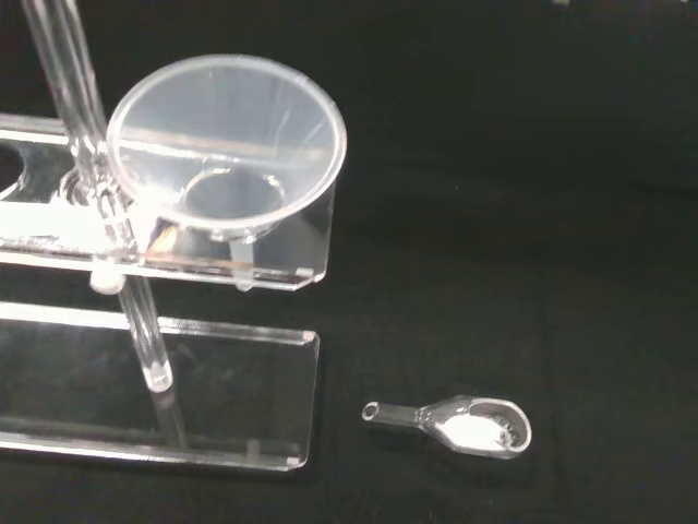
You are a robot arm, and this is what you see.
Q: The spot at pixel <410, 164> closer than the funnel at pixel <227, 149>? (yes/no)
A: no
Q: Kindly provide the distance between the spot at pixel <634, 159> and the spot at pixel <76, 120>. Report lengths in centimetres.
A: around 51 centimetres
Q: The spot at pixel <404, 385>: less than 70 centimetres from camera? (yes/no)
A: yes
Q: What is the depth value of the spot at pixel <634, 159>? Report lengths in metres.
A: around 0.62 metres
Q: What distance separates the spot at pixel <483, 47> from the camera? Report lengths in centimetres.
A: around 70 centimetres
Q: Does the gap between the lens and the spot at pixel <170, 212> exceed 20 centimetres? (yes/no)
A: yes
